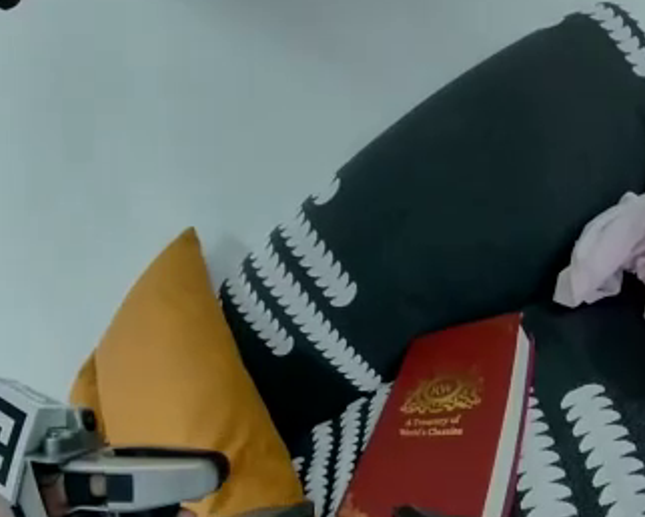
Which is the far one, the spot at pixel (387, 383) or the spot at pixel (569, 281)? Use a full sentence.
Of the spot at pixel (387, 383) and the spot at pixel (569, 281), the more remote from the camera is the spot at pixel (387, 383).
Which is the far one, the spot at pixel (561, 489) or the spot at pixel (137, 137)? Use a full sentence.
Of the spot at pixel (561, 489) and the spot at pixel (137, 137), the more remote from the camera is the spot at pixel (137, 137).
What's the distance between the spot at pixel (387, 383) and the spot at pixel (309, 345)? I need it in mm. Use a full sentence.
From the spot at pixel (387, 383) to the spot at pixel (309, 345) it is 144 mm.
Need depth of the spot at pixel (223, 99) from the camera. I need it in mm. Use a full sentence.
The camera sees the spot at pixel (223, 99) at a depth of 440 mm.
